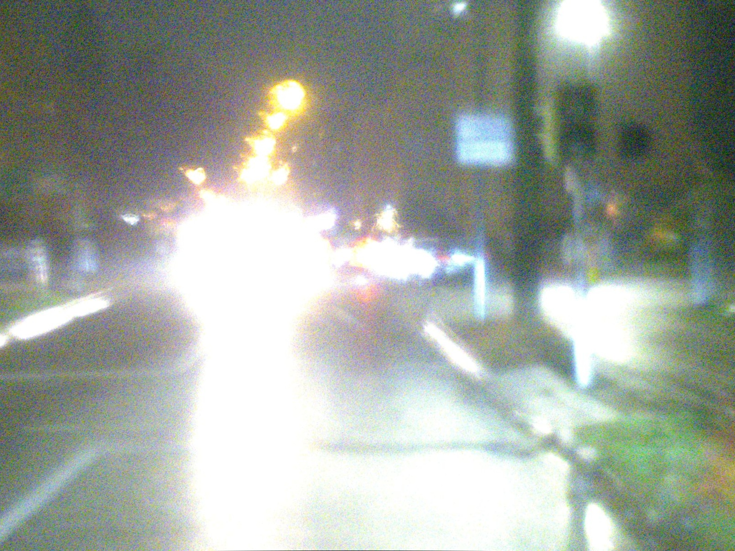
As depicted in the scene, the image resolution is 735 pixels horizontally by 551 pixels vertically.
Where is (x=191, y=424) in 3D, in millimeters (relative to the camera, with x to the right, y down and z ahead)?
(-1423, 1196, 12692)

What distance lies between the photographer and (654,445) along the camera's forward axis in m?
10.3

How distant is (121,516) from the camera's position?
8744 millimetres

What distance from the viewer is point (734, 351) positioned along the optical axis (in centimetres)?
812

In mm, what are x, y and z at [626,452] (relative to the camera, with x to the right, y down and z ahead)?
(1686, 1145, 10274)

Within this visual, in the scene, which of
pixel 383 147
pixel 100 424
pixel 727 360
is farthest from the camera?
pixel 383 147

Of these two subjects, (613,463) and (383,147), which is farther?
(383,147)

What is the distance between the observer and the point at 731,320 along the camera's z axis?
2386 centimetres

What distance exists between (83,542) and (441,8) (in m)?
18.3

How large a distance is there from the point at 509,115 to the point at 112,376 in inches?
394

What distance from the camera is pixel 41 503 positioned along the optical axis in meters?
8.96

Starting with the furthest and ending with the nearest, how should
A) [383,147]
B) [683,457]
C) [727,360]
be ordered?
1. [383,147]
2. [683,457]
3. [727,360]

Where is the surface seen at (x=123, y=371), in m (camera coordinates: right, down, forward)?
(-2.69, 1.06, 17.36)

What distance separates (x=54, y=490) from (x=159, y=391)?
5.83m

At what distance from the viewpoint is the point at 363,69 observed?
82.2ft

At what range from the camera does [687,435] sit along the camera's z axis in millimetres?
10658

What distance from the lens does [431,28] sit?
82.1ft

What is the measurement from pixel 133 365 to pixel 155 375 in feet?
3.90

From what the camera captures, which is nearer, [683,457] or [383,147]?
[683,457]

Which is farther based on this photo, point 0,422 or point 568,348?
point 568,348

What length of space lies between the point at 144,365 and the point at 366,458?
7.99 metres

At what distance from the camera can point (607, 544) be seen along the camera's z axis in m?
7.91

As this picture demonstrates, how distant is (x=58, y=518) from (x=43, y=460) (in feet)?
7.52
